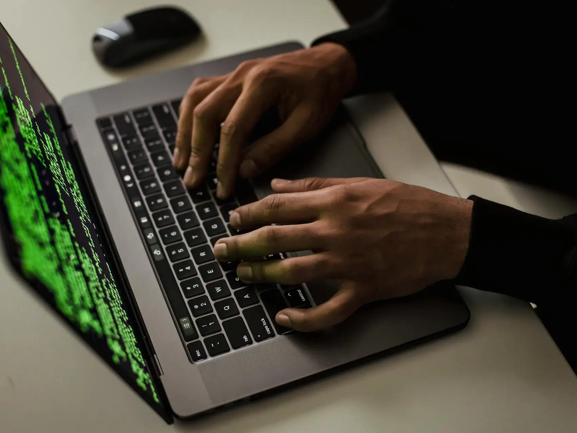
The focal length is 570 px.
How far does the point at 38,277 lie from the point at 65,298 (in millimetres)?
41

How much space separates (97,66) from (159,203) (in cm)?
27

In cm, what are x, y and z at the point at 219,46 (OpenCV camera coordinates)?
(-11, -27, 90)

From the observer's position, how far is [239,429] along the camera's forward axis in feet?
1.85

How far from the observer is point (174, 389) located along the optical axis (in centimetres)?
56

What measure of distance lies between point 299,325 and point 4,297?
343 millimetres

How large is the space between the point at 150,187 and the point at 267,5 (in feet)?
1.34

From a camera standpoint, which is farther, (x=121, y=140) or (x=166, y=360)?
(x=121, y=140)

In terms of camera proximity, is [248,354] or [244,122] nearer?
[248,354]

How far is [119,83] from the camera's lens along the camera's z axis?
82 cm

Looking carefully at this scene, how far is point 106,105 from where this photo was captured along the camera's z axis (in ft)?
2.61

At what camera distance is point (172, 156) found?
77 centimetres

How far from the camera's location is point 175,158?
2.47 feet

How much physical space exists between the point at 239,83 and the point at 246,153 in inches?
4.1

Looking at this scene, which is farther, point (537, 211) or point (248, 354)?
point (537, 211)

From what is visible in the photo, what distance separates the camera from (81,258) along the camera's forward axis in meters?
0.51

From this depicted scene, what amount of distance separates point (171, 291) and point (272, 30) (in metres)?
0.49

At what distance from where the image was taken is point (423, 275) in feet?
2.10

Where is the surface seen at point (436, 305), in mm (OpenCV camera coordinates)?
(167, 100, 643)

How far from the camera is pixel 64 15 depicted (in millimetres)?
889

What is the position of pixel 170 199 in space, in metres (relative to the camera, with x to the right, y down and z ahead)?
(-0.15, -0.02, 0.72)
